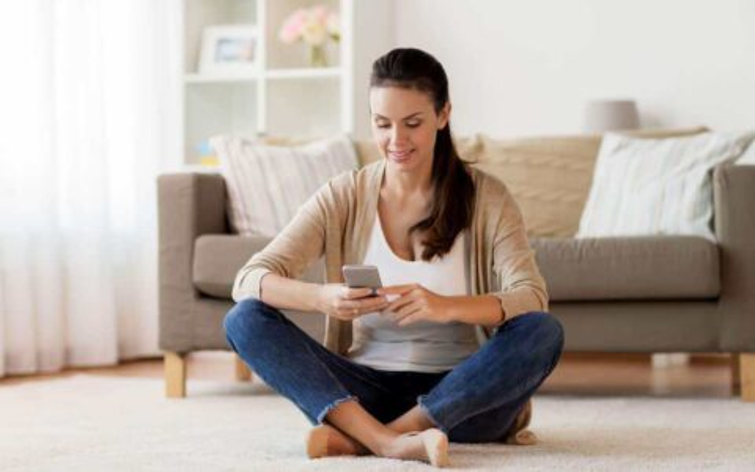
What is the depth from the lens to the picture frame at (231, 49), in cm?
545.7
